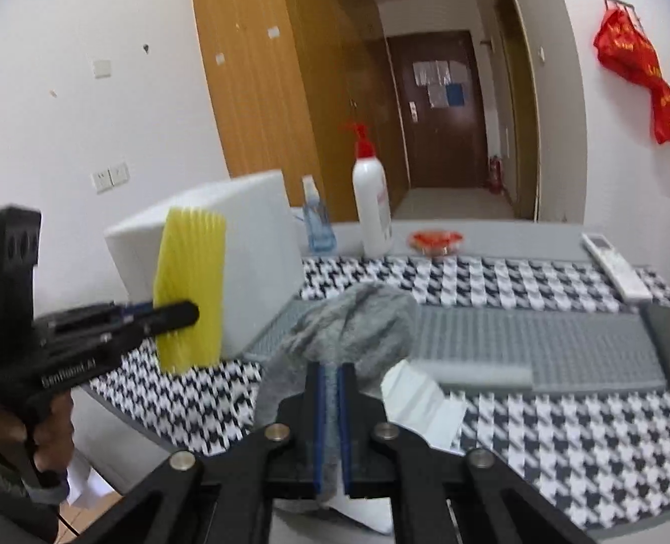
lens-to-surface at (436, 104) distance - 319cm
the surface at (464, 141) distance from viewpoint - 328cm
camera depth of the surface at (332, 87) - 161cm
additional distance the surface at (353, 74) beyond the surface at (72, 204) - 110cm
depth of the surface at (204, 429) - 23cm
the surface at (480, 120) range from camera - 307cm
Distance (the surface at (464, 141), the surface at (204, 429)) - 390cm
